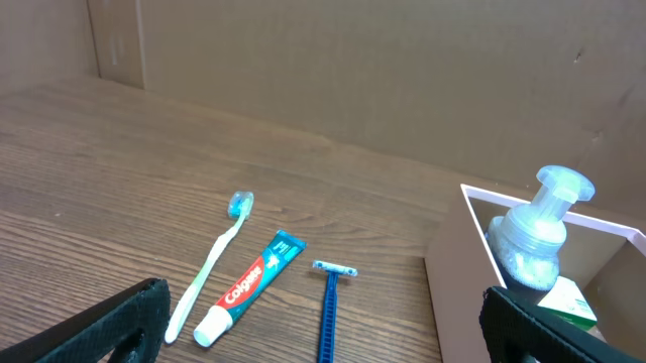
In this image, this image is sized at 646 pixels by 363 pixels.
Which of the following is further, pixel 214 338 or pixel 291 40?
pixel 291 40

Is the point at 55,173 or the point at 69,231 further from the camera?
the point at 55,173

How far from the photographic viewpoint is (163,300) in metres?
0.093

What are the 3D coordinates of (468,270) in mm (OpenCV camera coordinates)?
(119, 72, 267)

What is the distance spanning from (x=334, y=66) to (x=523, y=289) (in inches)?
17.29

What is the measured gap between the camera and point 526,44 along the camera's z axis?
1.620 feet

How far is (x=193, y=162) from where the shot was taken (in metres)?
0.452

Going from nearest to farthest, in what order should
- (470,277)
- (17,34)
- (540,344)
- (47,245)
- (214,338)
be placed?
(540,344) < (214,338) < (470,277) < (47,245) < (17,34)

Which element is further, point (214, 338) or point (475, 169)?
point (475, 169)

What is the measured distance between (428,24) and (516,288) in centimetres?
41.5

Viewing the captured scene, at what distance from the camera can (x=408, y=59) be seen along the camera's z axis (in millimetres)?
531

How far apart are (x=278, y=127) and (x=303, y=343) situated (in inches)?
16.95

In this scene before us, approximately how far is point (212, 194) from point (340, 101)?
0.293 meters

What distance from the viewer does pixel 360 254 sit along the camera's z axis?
0.365 metres

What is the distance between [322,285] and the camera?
12.43 inches

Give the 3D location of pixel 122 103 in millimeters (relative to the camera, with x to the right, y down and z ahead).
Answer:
(-351, -139, 569)

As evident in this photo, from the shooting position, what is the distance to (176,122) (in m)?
0.547

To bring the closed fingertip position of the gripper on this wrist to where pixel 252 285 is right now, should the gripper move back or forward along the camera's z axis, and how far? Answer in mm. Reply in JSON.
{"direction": "forward", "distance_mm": 183}

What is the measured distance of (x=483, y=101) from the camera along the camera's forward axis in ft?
1.791

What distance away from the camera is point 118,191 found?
0.370 metres

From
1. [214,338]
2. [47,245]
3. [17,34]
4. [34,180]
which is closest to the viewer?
[214,338]

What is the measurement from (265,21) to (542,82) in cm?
45.6

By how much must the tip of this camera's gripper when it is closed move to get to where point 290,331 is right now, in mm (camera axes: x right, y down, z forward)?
(-26, 88, 173)

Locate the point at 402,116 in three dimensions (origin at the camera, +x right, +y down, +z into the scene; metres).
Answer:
(0.139, -0.117, 0.580)

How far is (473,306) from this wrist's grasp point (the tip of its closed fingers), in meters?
0.197

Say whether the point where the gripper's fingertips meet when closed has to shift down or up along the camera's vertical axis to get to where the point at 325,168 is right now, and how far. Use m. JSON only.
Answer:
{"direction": "up", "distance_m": 0.055}

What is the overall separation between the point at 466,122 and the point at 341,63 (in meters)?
0.239
